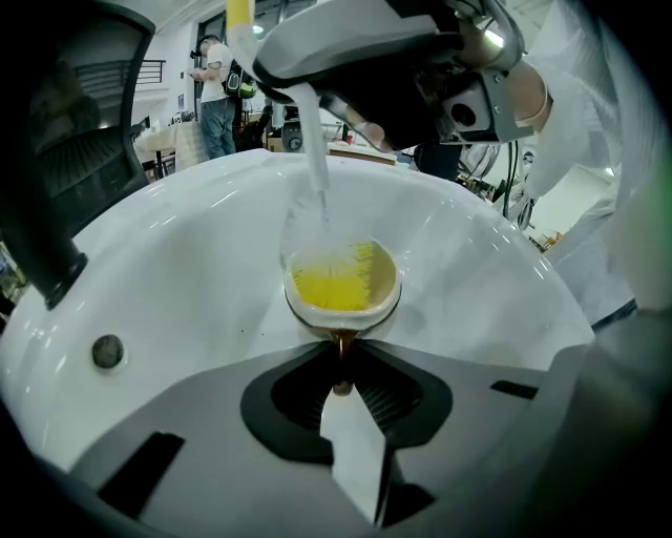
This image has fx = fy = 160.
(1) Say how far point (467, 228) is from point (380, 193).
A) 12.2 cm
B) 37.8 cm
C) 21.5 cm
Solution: A)
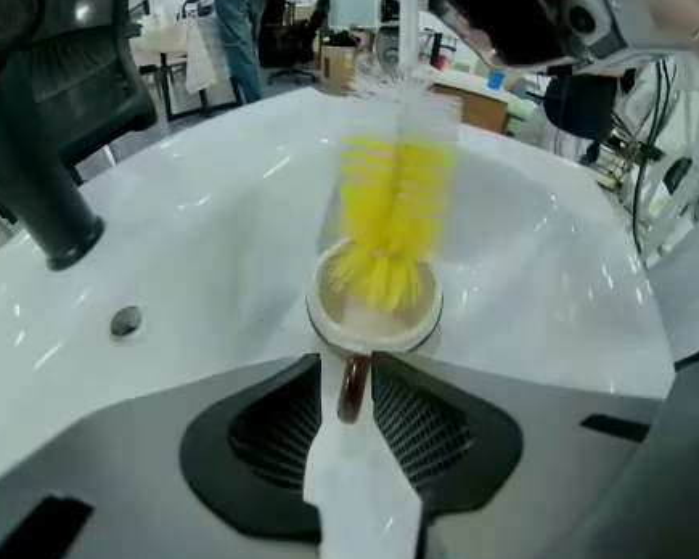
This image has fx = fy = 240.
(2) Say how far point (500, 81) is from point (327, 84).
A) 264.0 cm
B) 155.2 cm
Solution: A)
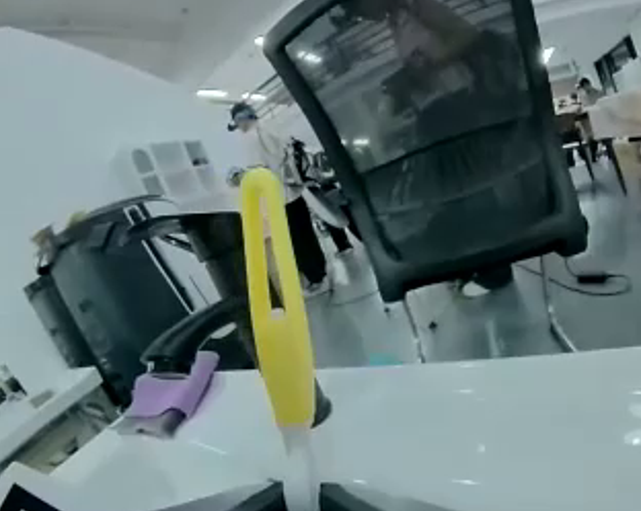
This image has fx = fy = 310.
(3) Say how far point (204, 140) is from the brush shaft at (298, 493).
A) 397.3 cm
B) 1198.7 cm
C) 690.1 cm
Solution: A)
